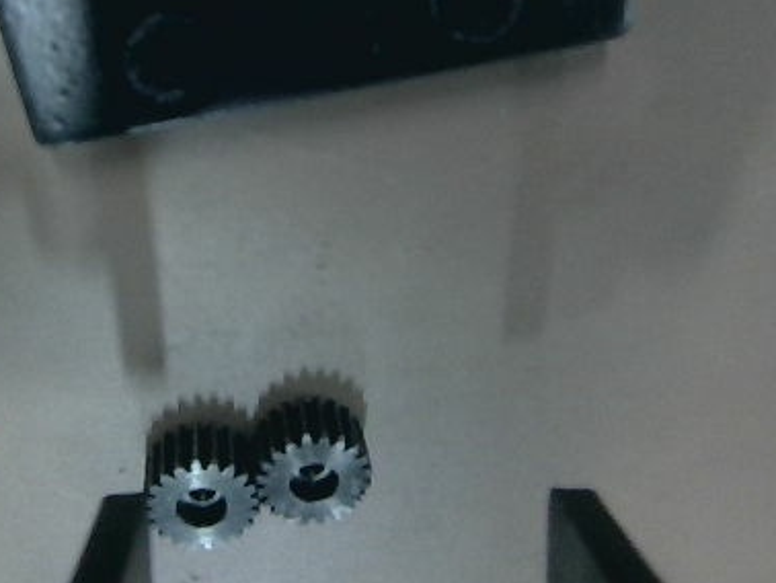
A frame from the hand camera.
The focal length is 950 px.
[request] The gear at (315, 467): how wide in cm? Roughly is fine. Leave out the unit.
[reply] 2
